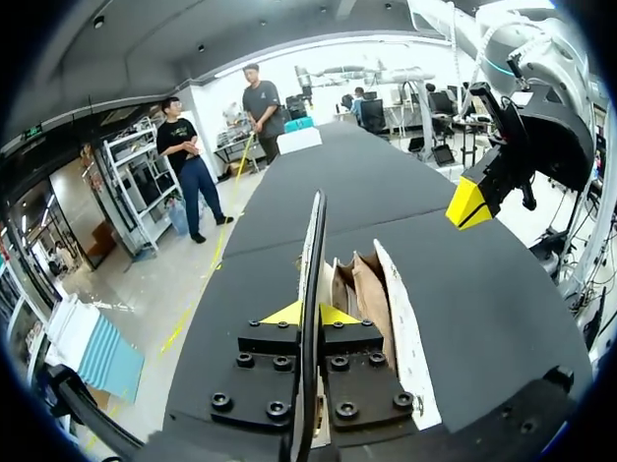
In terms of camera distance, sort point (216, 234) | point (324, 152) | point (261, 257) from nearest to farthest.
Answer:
point (261, 257) → point (324, 152) → point (216, 234)

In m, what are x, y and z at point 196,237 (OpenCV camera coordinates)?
(-1.485, 0.085, 2.480)

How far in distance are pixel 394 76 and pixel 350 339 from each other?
2.18m

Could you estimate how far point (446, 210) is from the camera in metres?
0.44

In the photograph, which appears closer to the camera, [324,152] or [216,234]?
[324,152]

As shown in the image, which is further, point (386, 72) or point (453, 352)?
point (386, 72)

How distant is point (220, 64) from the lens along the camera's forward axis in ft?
12.68

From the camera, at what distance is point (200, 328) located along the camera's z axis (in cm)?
33.6

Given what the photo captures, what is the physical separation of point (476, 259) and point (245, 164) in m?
5.71

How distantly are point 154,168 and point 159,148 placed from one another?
75.54 inches

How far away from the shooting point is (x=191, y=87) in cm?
387.0

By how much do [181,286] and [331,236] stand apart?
205.3 cm

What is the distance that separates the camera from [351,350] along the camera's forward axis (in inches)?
2.92

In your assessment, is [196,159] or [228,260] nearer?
[228,260]

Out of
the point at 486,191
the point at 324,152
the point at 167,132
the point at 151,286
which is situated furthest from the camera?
the point at 151,286

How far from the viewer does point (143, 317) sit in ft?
5.05

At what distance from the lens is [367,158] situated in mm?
896

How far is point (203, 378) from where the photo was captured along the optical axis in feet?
0.80

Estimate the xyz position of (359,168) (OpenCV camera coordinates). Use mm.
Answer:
(209, -255, 809)

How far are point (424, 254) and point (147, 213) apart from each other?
3746 millimetres

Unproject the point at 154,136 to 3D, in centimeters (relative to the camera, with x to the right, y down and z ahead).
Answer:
(-306.2, -187.5, 296.2)

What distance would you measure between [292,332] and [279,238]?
45.5 cm

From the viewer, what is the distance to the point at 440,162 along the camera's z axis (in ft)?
6.06
